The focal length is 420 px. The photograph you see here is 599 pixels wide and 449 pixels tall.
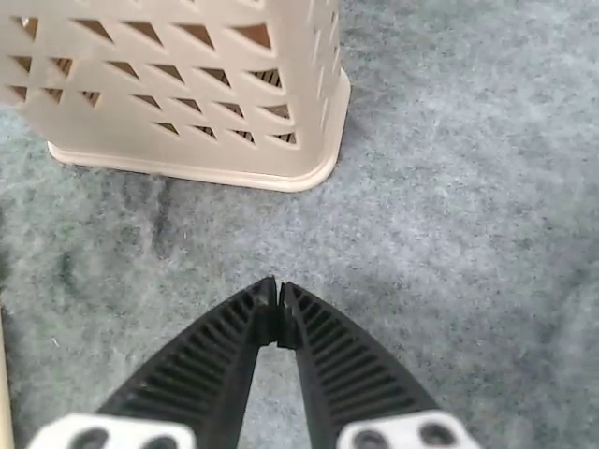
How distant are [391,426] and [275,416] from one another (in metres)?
0.084

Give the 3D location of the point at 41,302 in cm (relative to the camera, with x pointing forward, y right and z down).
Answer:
(17.8, -11.2, 3.3)

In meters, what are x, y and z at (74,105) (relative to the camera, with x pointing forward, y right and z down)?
(0.160, -0.089, -0.045)

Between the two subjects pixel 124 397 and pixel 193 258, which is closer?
pixel 124 397

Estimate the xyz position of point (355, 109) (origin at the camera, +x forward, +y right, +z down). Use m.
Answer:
(0.197, 0.021, -0.054)

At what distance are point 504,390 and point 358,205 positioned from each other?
85 millimetres

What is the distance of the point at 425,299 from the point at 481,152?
0.225ft

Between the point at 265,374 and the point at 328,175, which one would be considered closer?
the point at 265,374

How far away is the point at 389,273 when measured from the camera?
164 mm

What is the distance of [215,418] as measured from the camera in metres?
0.080

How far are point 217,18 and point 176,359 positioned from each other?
0.084 m

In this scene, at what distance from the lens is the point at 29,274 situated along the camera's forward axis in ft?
0.604

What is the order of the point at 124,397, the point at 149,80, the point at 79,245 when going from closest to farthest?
the point at 124,397
the point at 149,80
the point at 79,245

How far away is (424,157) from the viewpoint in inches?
7.16

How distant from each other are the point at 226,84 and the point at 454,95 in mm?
111

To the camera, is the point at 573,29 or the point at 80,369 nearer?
the point at 80,369

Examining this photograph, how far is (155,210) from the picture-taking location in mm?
188

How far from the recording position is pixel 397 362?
9.5 centimetres

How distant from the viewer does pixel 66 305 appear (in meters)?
0.176

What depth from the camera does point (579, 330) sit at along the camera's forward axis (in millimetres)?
146

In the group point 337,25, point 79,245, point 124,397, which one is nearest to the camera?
point 124,397

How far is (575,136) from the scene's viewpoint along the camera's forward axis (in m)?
0.176

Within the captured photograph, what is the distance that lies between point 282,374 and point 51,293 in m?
0.106
